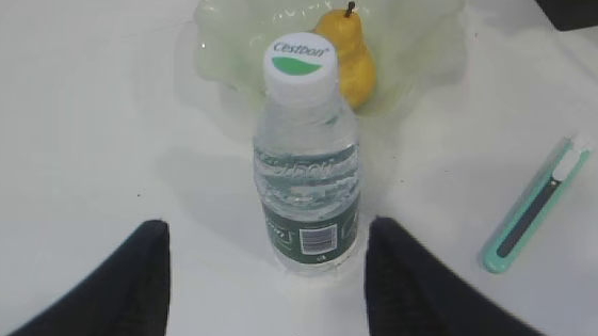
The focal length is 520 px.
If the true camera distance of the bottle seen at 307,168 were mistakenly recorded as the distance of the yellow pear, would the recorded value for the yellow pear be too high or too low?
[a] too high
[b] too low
[b]
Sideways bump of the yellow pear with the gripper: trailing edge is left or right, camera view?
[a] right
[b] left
[b]
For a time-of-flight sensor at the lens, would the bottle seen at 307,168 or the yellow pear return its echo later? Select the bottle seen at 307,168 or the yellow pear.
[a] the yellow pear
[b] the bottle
[a]
